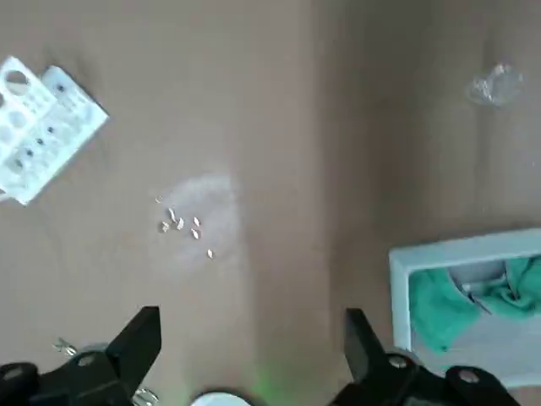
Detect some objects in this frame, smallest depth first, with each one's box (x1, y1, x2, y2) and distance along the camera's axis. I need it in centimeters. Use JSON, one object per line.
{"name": "white perforated plastic plate", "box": [0, 58, 108, 205], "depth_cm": 49.9}
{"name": "green cloth", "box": [475, 258, 541, 320], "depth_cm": 56.7}
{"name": "green cloth", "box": [409, 269, 482, 352], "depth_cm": 57.0}
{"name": "light gray plastic bin", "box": [389, 228, 541, 388], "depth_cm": 61.1}
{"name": "small shiny metal piece", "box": [53, 337, 78, 357], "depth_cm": 65.1}

